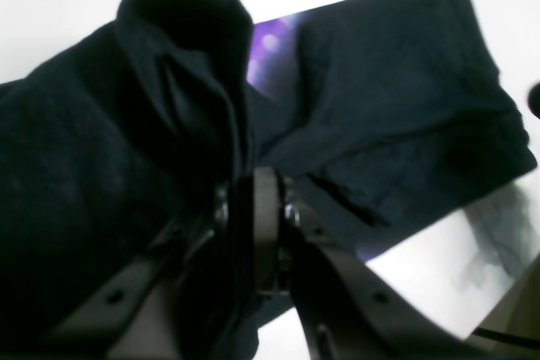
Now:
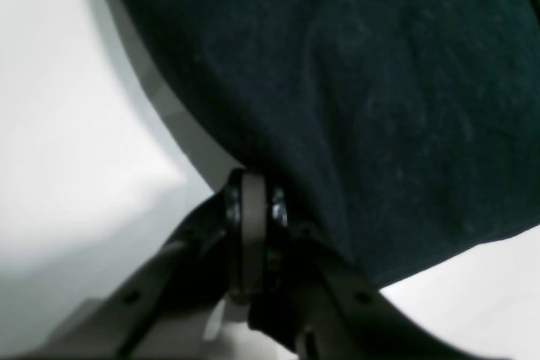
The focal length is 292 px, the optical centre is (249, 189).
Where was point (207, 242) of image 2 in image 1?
on the gripper
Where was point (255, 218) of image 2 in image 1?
moved
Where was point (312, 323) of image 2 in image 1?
on the gripper
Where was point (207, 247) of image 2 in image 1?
on the gripper
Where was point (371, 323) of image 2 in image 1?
on the gripper
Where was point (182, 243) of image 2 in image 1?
on the gripper
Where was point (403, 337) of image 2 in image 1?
on the gripper
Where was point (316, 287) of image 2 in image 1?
on the gripper
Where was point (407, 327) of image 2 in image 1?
on the gripper
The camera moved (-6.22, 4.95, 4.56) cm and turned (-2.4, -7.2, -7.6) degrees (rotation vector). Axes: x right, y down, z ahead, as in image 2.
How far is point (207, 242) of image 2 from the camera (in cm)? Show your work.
Match in image 1: it moves with the camera, so can't triangulate
Estimated depth ≈ 8.5 cm
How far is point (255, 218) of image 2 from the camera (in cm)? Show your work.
Match in image 1: it moved, so can't triangulate
Estimated depth ≈ 9.6 cm
